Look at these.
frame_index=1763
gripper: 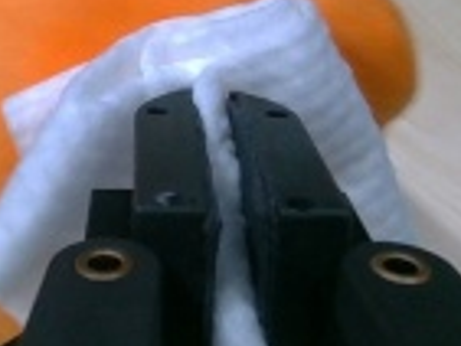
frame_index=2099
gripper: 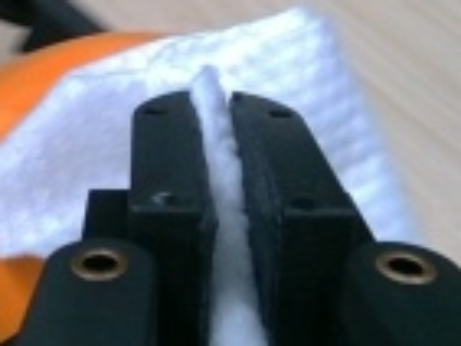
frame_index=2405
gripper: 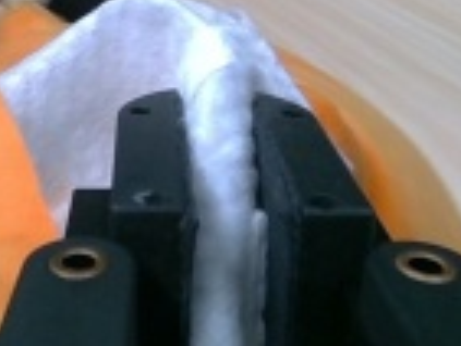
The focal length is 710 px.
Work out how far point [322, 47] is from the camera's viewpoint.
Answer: Somewhere near 323 mm.
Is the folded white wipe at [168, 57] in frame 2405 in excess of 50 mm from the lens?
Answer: Yes.
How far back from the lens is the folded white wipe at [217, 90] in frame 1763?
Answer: That's 116 mm.
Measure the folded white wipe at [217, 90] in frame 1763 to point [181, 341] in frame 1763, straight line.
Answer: About 49 mm apart.
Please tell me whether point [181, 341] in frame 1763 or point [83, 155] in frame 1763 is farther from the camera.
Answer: Point [83, 155] in frame 1763 is further.
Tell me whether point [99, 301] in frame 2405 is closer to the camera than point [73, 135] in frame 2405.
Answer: Yes.
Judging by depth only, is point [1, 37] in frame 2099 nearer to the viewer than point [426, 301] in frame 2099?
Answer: No.
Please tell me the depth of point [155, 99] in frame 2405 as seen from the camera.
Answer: 101 mm.
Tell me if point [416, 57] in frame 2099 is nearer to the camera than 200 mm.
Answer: No.
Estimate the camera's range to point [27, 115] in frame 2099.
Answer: The depth is 113 mm.
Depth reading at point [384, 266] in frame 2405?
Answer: Its depth is about 72 mm.
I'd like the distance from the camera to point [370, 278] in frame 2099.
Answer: I'd say 71 mm.
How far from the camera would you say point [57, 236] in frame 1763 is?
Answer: Estimated at 107 mm.
